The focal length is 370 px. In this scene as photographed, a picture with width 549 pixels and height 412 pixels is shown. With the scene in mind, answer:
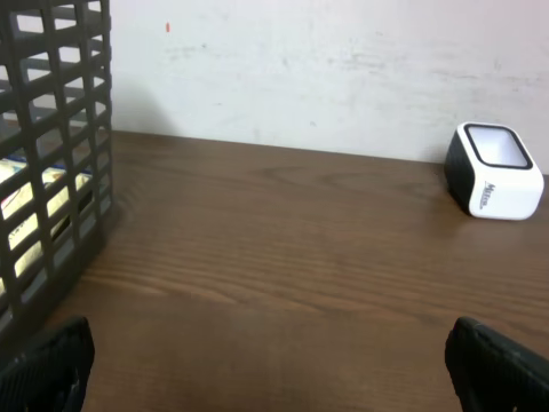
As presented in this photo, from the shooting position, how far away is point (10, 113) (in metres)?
0.202

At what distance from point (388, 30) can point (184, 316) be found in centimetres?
46.4

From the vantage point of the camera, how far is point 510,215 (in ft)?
1.520

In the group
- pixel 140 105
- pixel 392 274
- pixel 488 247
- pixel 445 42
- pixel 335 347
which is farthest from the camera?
pixel 140 105

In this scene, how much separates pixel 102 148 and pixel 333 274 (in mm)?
237

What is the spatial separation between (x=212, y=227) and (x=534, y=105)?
52.2cm

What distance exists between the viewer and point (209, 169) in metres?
0.527

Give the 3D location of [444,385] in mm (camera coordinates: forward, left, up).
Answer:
(270, -123, -130)

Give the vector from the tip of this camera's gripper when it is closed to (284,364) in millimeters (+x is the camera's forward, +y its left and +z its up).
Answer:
(178, -10, -83)

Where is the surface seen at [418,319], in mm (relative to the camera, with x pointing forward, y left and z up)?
(322, -124, -98)

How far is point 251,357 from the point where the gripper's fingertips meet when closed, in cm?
19.7

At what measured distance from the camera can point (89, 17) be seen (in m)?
0.250

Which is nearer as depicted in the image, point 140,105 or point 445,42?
point 445,42

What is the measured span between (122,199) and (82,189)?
164 millimetres

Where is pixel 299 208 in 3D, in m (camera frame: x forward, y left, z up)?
(0.460, -0.030, -0.004)

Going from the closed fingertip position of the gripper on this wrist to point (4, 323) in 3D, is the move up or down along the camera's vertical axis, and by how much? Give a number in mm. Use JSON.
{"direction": "down", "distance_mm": 39}

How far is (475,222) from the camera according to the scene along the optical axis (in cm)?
46.4

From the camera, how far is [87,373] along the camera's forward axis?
99mm

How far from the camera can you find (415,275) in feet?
1.220

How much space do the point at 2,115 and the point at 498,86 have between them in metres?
0.612

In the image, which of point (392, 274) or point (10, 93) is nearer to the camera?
point (10, 93)

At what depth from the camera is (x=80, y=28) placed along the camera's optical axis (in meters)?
0.240

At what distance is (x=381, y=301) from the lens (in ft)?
1.105

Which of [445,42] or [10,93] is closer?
[10,93]

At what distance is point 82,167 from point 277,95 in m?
0.361

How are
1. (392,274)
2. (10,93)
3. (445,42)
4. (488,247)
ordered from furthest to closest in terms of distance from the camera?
(445,42) → (488,247) → (392,274) → (10,93)

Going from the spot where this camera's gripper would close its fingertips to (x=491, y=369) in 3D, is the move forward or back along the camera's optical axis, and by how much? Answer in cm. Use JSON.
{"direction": "back", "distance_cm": 1.7}
